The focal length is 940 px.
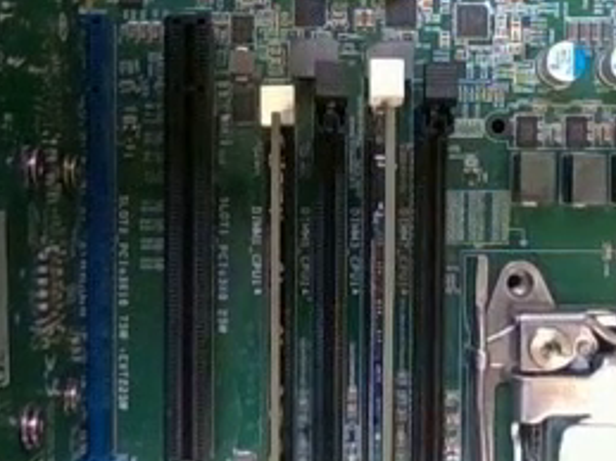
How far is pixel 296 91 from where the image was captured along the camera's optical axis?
0.188m

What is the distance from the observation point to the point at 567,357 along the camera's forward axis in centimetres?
18.9

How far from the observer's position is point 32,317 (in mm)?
149

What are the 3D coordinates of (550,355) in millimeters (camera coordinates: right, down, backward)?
(49, 25, -189)

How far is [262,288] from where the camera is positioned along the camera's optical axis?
0.193 metres

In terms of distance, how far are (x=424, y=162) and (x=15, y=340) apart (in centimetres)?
8.9

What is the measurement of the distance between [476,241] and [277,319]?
4.9 centimetres

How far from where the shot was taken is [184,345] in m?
0.192

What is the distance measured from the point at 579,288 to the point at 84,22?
113mm

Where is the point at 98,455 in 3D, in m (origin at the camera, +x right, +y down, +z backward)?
(-0.042, 0.045, -0.188)

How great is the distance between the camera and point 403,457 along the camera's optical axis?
0.192 meters

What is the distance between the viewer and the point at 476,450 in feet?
0.630

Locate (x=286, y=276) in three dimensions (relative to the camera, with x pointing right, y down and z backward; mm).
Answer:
(-4, 9, -191)

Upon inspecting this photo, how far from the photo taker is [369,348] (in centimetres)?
19.1

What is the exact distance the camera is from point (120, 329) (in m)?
0.193

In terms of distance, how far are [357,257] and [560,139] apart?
0.048m

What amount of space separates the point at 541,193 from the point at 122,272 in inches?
3.43
